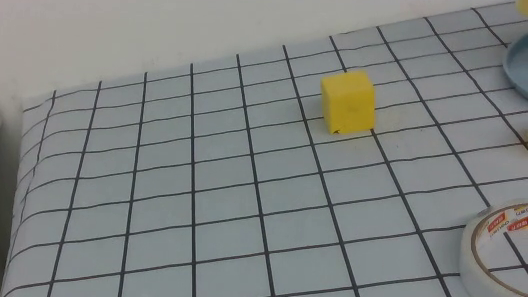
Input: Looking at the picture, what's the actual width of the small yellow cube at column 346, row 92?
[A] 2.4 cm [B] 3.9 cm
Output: [B]
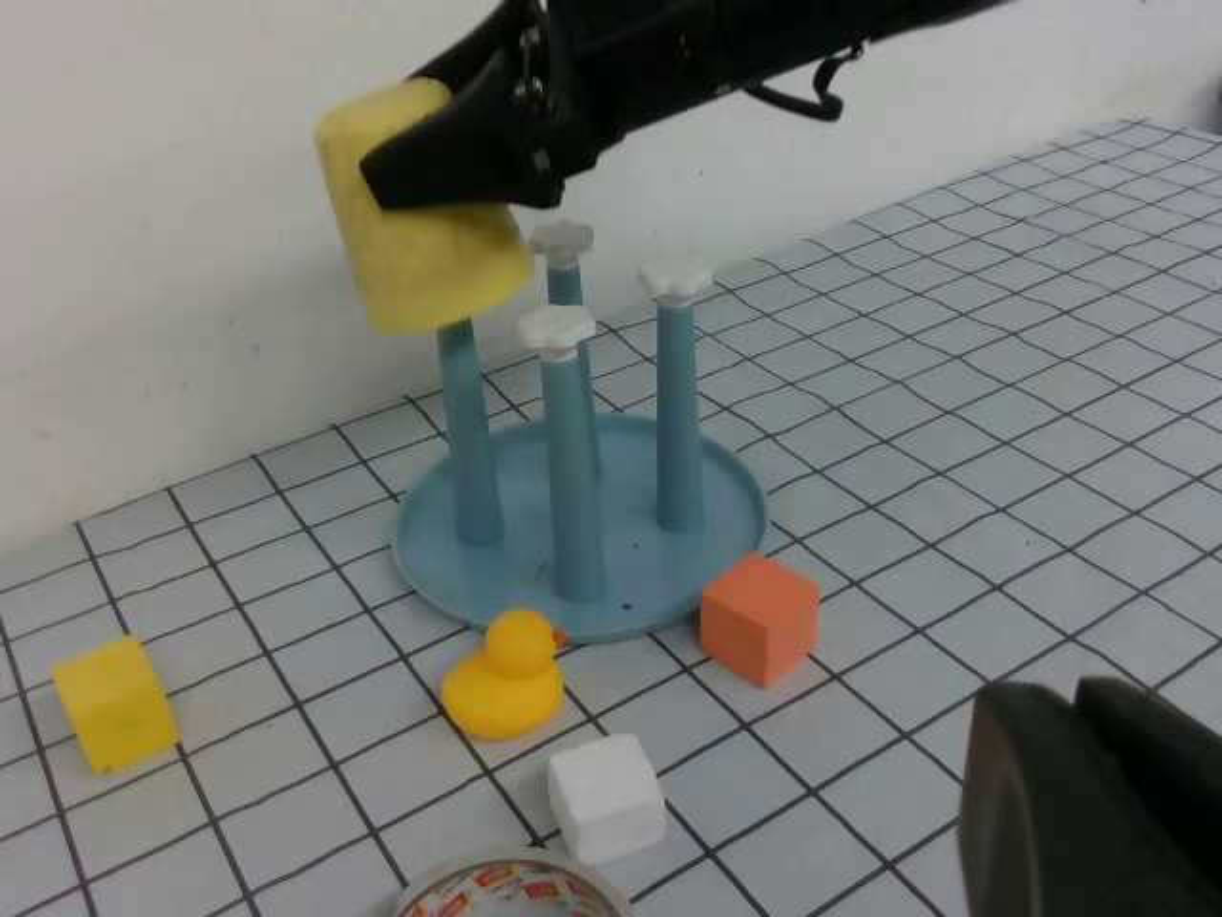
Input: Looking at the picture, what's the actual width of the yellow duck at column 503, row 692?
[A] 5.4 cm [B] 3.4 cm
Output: [A]
